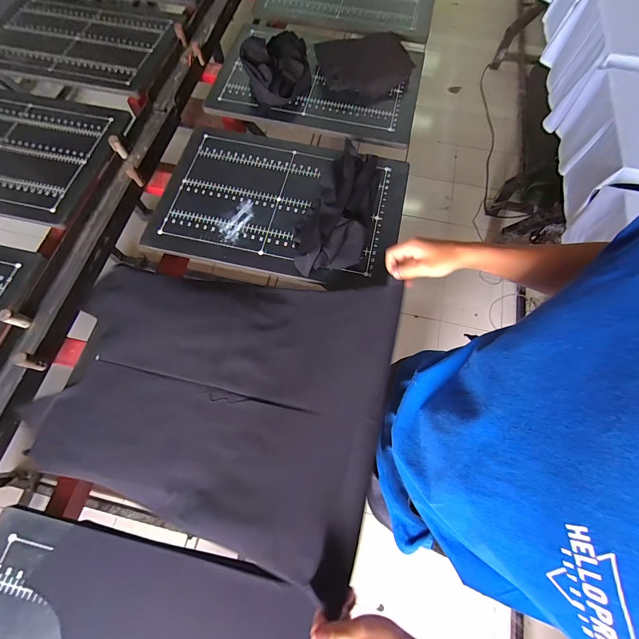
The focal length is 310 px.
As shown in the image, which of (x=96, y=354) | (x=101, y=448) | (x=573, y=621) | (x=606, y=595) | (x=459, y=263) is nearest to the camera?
(x=606, y=595)

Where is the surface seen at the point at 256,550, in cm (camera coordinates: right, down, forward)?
(-9.9, 36.4, 49.1)

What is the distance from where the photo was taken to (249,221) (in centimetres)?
77.6

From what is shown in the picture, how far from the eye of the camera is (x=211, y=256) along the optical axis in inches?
29.23

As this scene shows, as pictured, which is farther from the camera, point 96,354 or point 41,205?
point 41,205

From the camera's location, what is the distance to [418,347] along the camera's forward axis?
164.3 centimetres

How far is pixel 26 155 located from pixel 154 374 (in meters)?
0.779

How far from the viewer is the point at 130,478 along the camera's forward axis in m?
0.566

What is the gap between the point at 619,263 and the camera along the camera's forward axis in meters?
0.254

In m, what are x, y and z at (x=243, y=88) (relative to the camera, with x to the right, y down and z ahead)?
(-0.234, -0.710, 0.958)

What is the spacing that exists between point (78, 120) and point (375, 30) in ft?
3.400

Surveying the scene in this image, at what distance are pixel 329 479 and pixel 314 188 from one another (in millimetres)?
679

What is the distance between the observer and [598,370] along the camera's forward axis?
22.6 centimetres

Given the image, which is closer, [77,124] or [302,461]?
[302,461]

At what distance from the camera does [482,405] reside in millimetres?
313

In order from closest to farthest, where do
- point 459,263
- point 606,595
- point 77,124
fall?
point 606,595, point 459,263, point 77,124

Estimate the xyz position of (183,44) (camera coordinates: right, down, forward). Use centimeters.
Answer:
(-43.7, -88.0, 99.7)

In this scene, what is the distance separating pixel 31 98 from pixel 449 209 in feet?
6.346

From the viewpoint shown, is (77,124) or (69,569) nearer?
(69,569)

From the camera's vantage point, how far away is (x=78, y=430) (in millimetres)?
596

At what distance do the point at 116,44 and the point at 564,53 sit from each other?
5.476 ft

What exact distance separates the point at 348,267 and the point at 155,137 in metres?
0.717

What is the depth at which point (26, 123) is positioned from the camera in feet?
3.021
